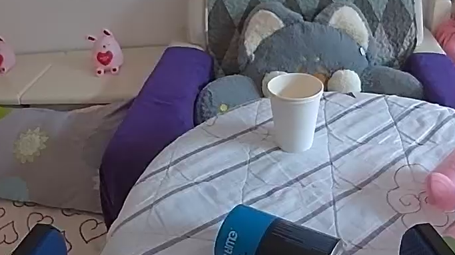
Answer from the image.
Prompt: If you stood beside the camera facing the same way as the lens, which side is the grey plush bear on, left or right?
Response: right

Prompt: Sliding the grey plush bear straight sideways out of the frame, which way is the longer trip, left or right?
Response: left

Prompt: If the camera focused exactly on the white paper cup, would the grey plush bear be blurred because it lies in front of the focus or behind the focus?
Response: behind the focus

Prompt: Adding atmospheric haze in post, where far objects fade toward gray, which of the white paper cup or the grey plush bear would keep more of its original color?
Response: the white paper cup

